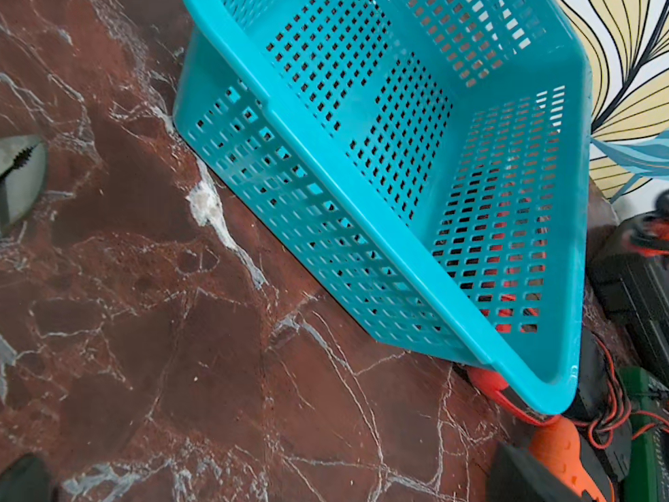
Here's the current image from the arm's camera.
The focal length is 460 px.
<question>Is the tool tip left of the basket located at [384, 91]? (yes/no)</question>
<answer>yes</answer>
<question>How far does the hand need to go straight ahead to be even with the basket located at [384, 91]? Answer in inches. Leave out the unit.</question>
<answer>13.0</answer>
